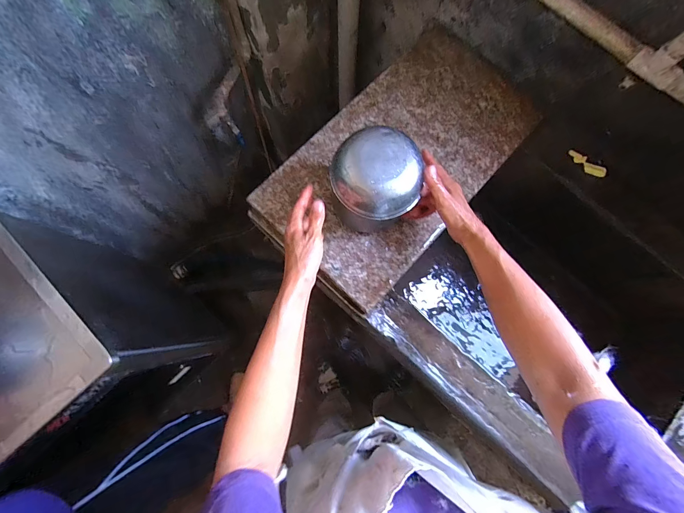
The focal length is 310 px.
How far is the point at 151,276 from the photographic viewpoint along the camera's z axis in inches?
44.28

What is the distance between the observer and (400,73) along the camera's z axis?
0.644 m

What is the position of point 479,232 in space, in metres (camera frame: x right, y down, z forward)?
(0.190, -0.034, 0.429)

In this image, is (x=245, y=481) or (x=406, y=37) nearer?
(x=245, y=481)

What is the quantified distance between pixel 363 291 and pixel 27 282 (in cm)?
54.0

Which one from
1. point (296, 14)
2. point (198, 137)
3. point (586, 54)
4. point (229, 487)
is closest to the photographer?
point (229, 487)

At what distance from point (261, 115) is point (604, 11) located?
0.906m

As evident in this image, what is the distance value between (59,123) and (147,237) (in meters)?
0.504

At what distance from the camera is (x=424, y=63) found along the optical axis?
25.76 inches

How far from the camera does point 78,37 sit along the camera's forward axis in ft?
1.789

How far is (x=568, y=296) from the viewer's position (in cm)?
80.5

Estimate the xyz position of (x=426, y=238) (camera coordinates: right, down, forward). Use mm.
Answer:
(154, -33, 570)

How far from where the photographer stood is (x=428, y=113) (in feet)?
2.050

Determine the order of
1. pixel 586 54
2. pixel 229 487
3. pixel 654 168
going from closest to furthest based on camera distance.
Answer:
pixel 229 487, pixel 586 54, pixel 654 168

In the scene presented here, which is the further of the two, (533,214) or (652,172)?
(533,214)

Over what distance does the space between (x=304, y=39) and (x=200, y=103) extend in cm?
34.0

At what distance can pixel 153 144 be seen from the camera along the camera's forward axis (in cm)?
82.9

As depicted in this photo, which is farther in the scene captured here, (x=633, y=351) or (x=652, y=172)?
(x=633, y=351)

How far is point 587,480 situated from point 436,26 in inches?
31.81

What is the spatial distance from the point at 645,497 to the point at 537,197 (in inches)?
25.96

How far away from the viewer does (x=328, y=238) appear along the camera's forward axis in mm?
562

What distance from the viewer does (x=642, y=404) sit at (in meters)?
0.600

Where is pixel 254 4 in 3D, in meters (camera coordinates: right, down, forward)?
(-0.190, -0.547, 0.675)
